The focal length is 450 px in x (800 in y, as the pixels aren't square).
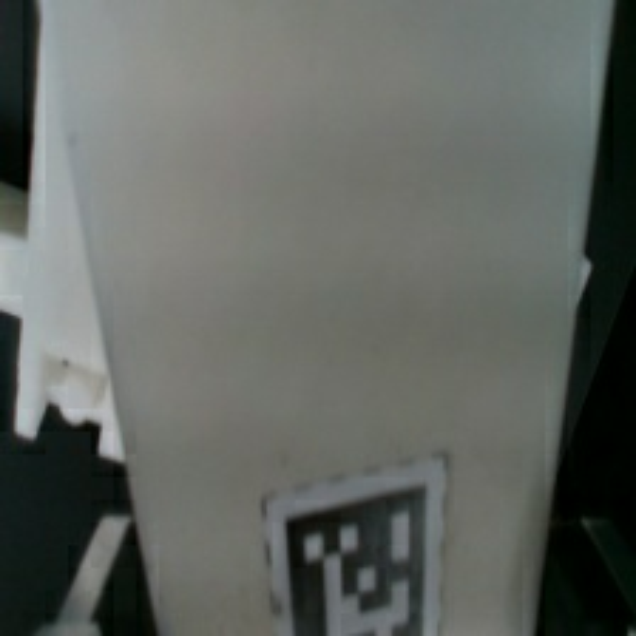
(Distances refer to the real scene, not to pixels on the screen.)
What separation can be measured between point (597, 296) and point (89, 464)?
1.029 feet

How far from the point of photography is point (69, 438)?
247 mm

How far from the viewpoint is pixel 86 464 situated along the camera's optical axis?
0.830 ft

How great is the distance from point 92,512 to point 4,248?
0.100m

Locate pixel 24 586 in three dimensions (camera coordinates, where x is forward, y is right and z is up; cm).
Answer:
(26.7, -17.8, -9.2)

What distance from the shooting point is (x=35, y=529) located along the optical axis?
10.19 inches

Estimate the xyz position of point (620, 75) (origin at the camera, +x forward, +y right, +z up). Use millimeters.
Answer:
(250, 166, 75)

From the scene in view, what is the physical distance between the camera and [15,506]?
0.253 metres

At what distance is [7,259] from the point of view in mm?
206

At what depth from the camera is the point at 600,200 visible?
268 mm

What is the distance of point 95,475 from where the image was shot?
256mm

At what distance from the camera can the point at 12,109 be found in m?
0.203

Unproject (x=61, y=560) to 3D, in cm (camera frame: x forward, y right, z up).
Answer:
(26.7, -15.5, -8.3)

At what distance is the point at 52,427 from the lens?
0.244 m

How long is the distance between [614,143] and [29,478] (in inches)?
13.74
